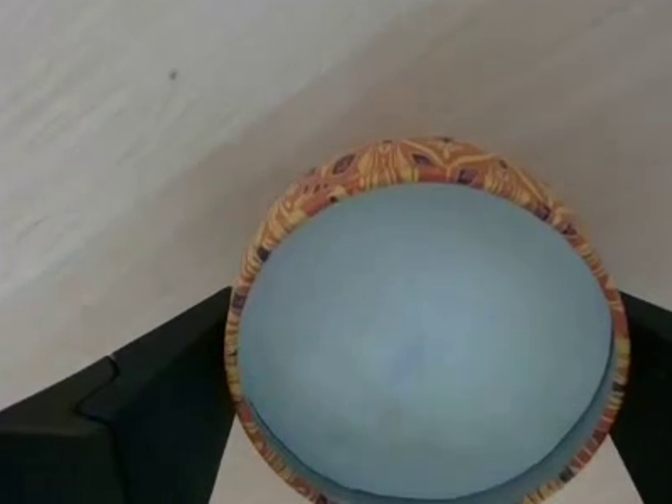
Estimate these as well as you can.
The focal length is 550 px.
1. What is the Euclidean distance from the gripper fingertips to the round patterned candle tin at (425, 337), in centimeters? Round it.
3
